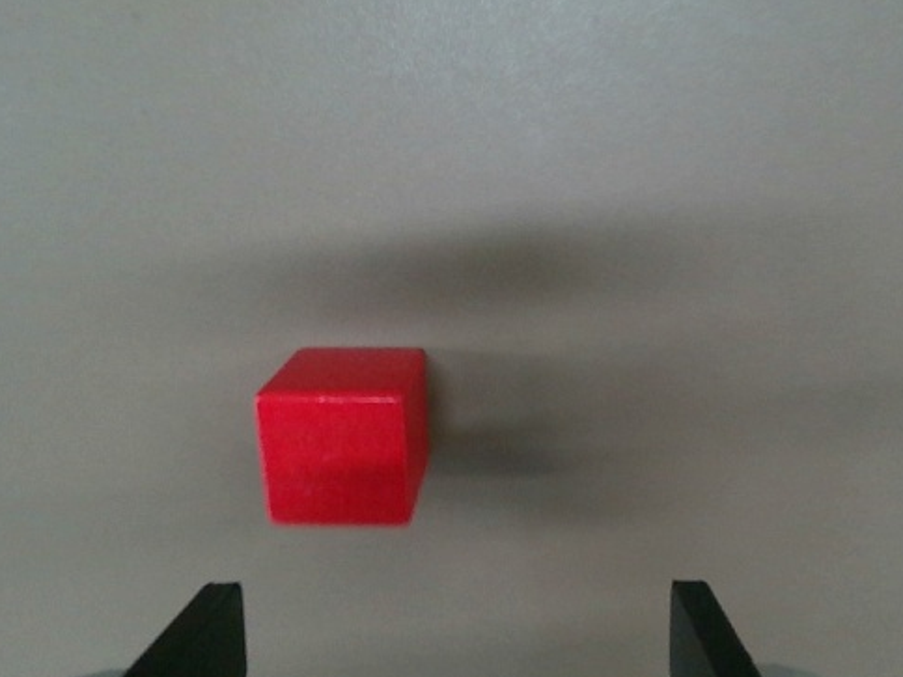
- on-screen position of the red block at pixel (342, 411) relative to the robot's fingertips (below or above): Above
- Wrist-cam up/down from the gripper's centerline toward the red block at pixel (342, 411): Up
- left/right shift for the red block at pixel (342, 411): Left 38 mm
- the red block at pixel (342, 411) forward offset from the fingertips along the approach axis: 56 mm
